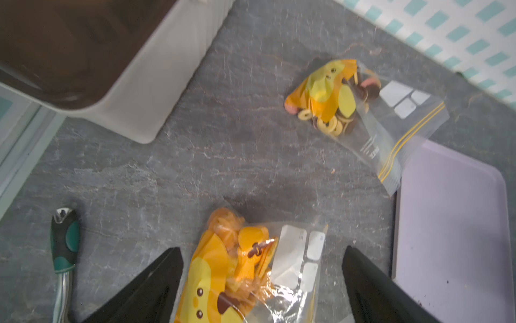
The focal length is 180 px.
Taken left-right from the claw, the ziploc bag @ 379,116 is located 7.0 inches to the right.
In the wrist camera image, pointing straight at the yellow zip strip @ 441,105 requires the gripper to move up.
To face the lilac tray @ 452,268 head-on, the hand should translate 13.6 inches to the right and 8.9 inches down.
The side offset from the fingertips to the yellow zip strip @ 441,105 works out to 10.6 inches to the right.
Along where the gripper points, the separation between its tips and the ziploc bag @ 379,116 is 8.1 inches.
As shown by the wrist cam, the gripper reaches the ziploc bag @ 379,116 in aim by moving up.
